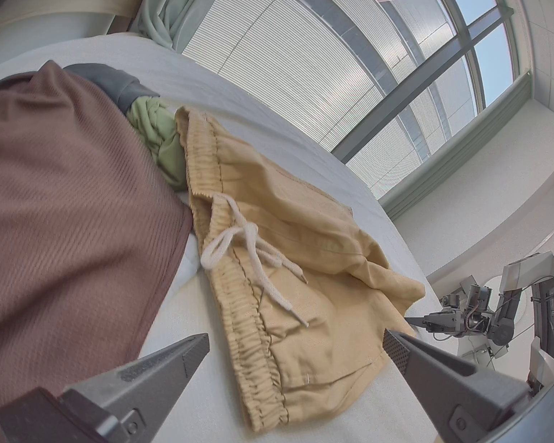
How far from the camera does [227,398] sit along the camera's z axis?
0.290ft

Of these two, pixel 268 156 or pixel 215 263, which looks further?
pixel 268 156

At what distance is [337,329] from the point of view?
0.592 feet

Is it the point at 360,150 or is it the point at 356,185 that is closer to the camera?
the point at 356,185

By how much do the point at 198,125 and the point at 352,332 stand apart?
0.292 metres

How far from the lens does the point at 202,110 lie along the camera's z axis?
347mm

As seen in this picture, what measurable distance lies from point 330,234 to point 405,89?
1615mm

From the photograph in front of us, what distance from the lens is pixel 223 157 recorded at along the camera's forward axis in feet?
0.562

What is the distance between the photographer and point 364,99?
1.172m

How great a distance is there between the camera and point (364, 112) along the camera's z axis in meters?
1.257

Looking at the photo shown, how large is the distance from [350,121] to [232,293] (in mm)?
1549

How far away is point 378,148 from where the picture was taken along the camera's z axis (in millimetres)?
1405

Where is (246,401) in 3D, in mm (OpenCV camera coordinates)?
(-23, 116, 88)

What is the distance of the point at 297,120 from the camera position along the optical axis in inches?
48.48

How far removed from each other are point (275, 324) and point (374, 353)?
0.507 feet

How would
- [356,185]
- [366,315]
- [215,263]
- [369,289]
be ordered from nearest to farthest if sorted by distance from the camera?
[215,263] → [366,315] → [369,289] → [356,185]

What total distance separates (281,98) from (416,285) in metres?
1.242

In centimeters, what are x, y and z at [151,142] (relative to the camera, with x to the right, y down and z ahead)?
(-13.2, -8.5, 17.1)

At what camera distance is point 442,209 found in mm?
1574

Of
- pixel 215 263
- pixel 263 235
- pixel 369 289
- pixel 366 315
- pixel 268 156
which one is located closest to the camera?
pixel 215 263

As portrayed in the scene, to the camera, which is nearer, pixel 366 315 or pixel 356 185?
pixel 366 315

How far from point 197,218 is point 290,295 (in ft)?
0.340

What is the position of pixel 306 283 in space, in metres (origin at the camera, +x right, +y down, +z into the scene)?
(0.031, 0.067, 0.194)
